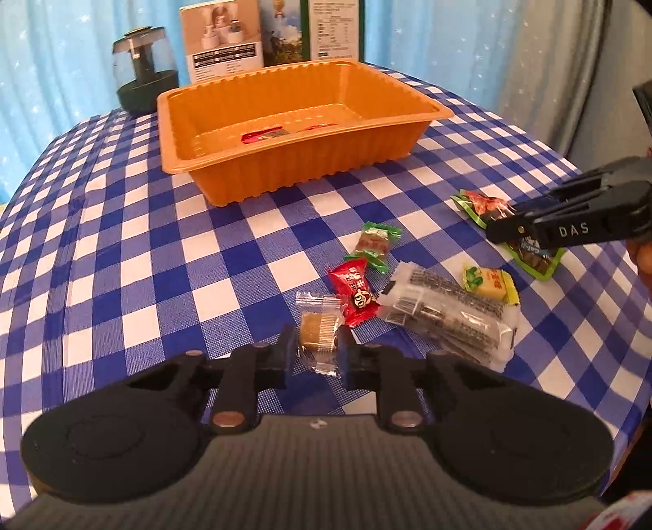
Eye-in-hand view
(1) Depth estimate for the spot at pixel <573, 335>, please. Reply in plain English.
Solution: It's about 16.2 cm away.
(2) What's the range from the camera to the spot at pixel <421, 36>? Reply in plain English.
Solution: 69.0 cm.
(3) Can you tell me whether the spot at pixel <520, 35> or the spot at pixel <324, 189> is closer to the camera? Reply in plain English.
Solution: The spot at pixel <324, 189> is in front.
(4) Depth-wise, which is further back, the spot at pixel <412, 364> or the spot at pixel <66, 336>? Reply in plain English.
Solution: Probably the spot at pixel <66, 336>.
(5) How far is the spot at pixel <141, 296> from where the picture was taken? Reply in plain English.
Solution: Close to 19.3 cm.
